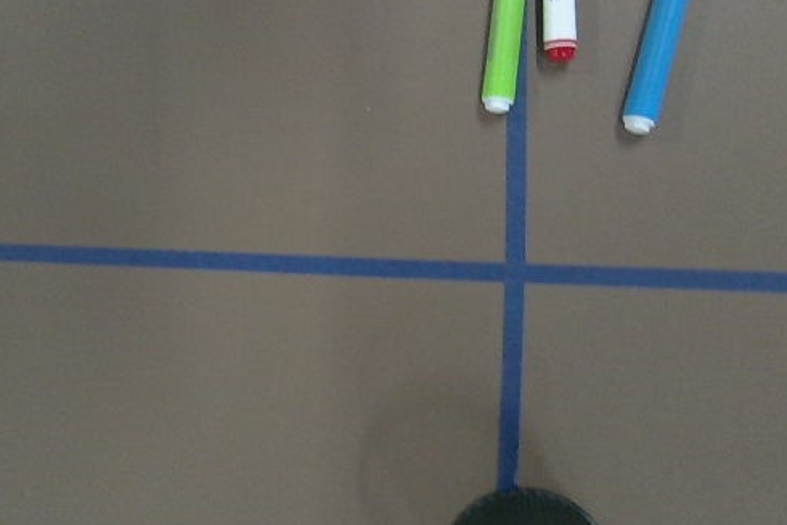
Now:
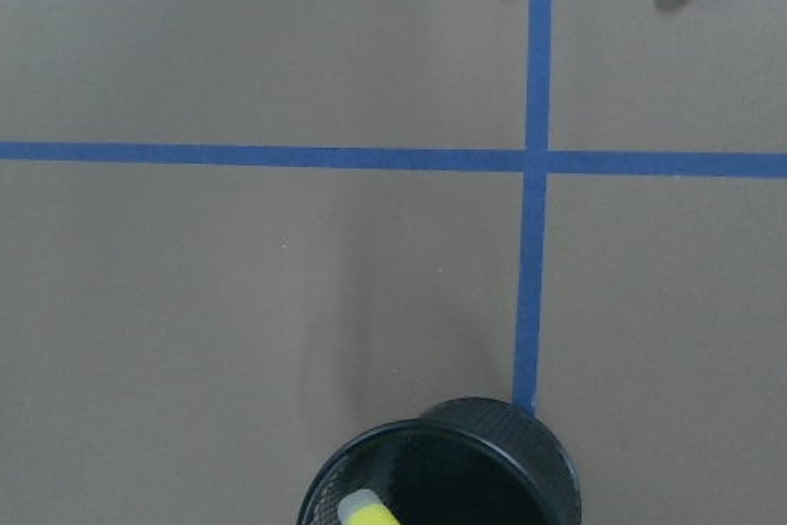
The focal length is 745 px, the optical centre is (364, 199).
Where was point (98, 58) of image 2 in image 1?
[5, 60]
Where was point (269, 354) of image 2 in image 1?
[208, 368]
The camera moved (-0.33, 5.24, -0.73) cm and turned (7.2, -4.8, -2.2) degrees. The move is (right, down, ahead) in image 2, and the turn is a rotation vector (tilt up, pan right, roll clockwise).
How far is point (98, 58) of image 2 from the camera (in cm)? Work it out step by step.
In image 1: (5, 60)
Lens distortion: small
Without the rotation = (5, 60) rotated by (-7.2, 4.8, 2.2) degrees = (88, 147)
Parallax in y = 147 − 58 = 89 px
Pixels from centre = 147 − 199 = -52 px
Depth = (focal length × move down − pixels from centre × move ahead) / parallax = (745 × 5.24 − (-52) × (-0.73)) / 89 = (3903.8 − 37.96) / 89 = 3865.84 / 89 = 43.4 cm
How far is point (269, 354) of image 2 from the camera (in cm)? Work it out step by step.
In image 1: (208, 368)
Lens distortion: small
Without the rotation = (208, 368) rotated by (-7.2, 4.8, 2.2) degrees = (259, 461)
Parallax in y = 461 − 354 = 107 px
Pixels from centre = 461 − 199 = 262 px
Depth = (focal length × move down − pixels from centre × move ahead) / parallax = (745 × 5.24 − 262 × (-0.73)) / 107 = (3903.8 − (-191.26)) / 107 = 4095.06 / 107 = 38.3 cm
